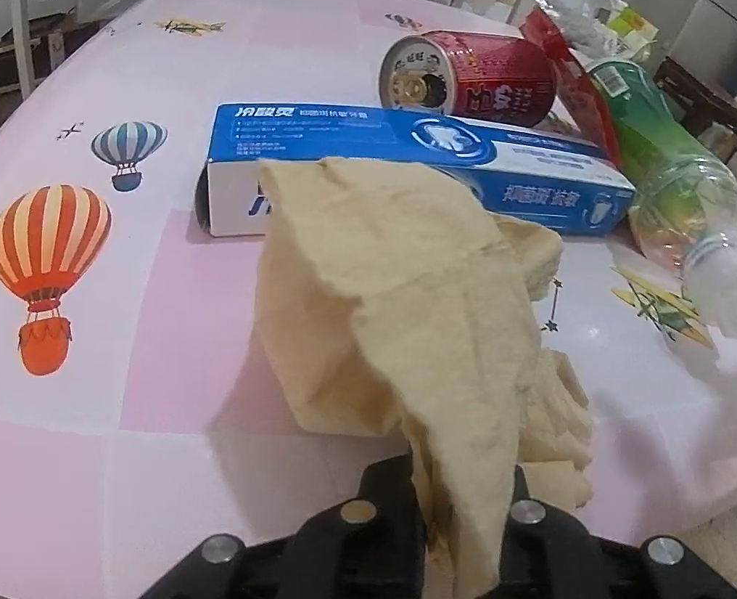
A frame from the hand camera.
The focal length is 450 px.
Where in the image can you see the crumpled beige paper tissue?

(412, 290)

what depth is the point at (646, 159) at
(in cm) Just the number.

20.0

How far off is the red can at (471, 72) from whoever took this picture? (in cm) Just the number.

19.3

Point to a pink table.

(78, 450)

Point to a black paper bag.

no black paper bag in this image

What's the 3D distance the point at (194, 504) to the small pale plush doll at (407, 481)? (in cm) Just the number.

not visible

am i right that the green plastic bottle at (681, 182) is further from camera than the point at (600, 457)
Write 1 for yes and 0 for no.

1

